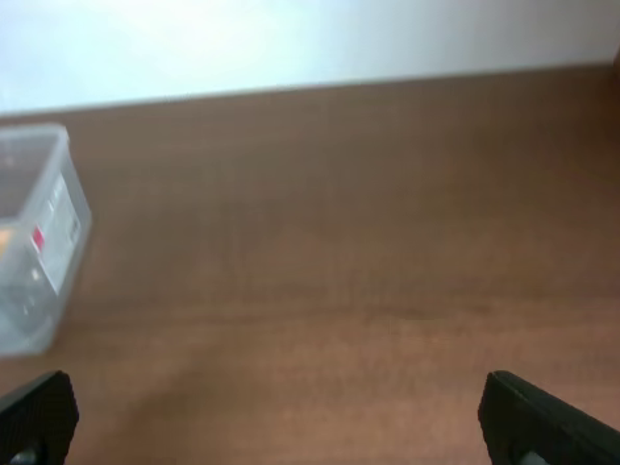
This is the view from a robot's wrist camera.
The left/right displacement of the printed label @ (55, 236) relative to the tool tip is 17 centimeters to the left.
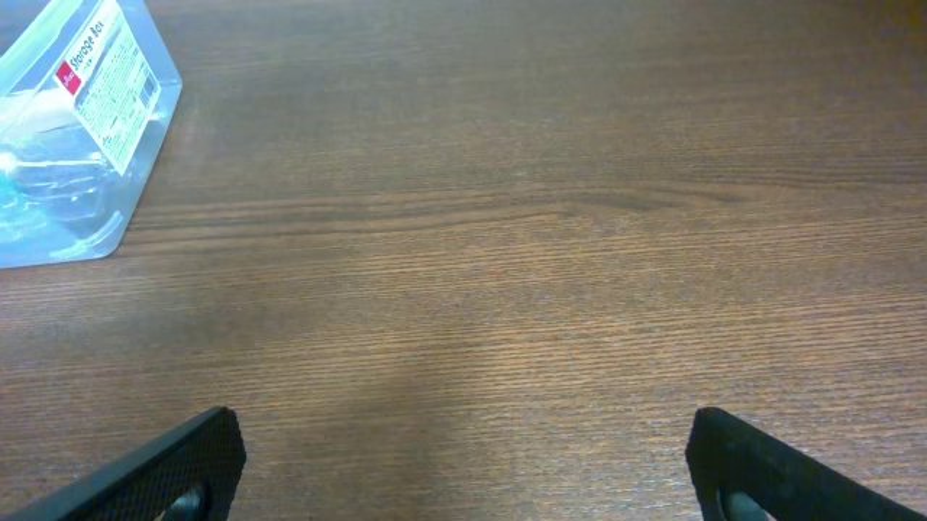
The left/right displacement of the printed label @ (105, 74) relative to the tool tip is 18 centimeters to the left.
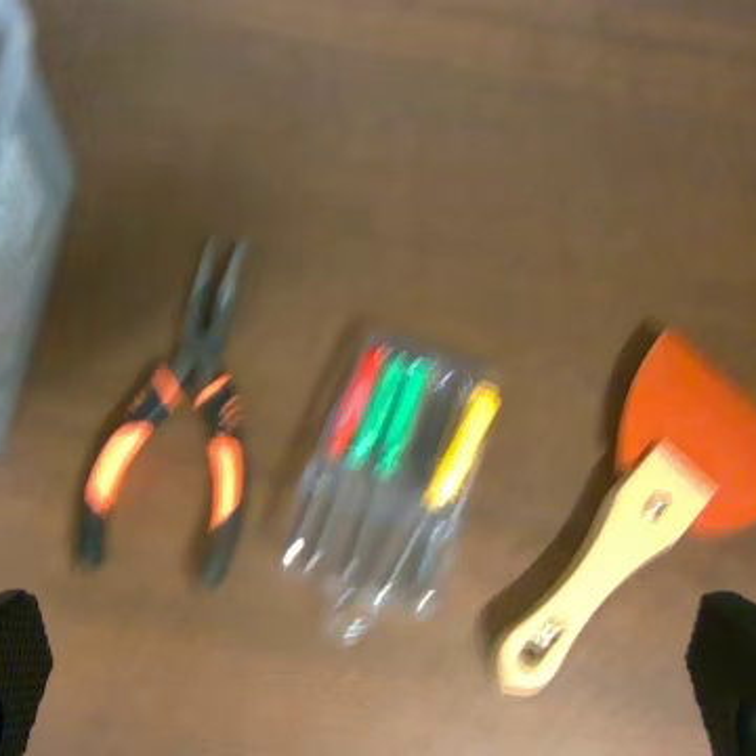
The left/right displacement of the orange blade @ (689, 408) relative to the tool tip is 16 centimeters to the right.
